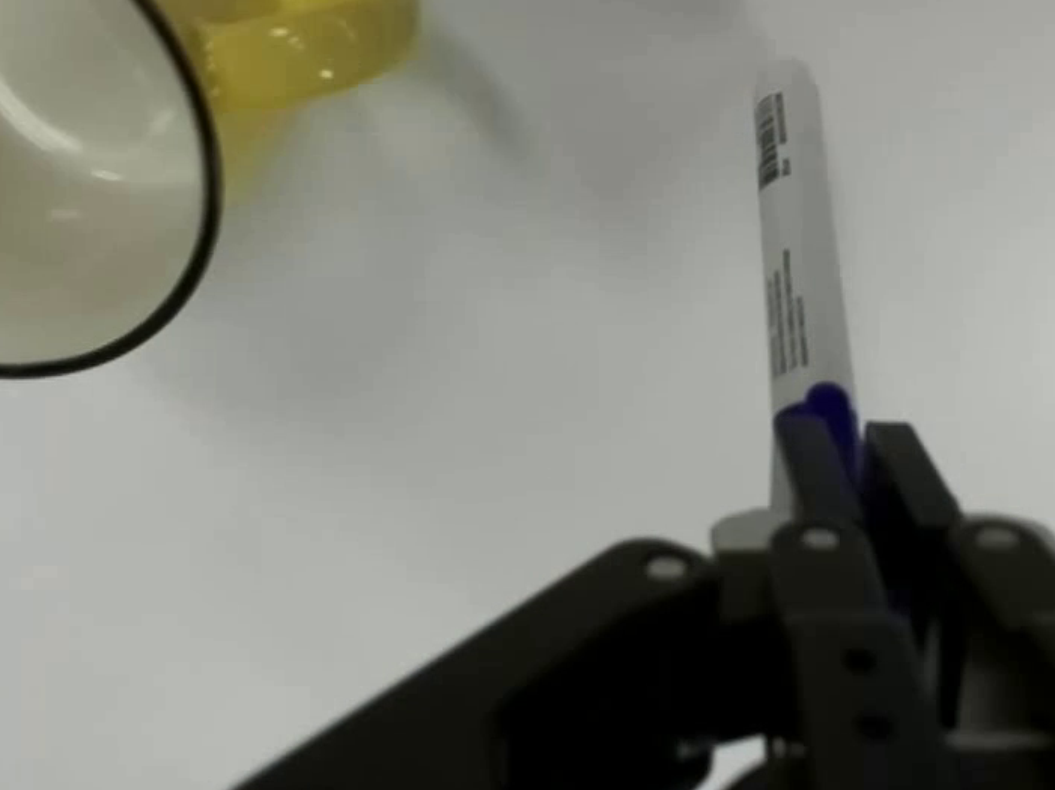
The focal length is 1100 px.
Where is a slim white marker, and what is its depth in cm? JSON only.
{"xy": [801, 243], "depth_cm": 20.8}
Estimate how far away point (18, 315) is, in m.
0.223
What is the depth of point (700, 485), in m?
0.344
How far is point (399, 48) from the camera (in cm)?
21.6
